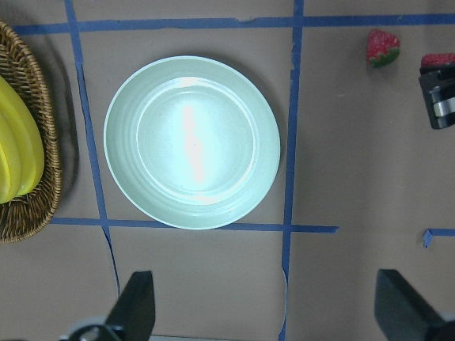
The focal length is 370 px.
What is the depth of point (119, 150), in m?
0.425
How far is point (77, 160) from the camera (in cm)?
45.2
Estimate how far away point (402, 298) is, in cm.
12.1
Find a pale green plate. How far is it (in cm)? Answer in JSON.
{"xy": [191, 142], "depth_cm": 42.3}
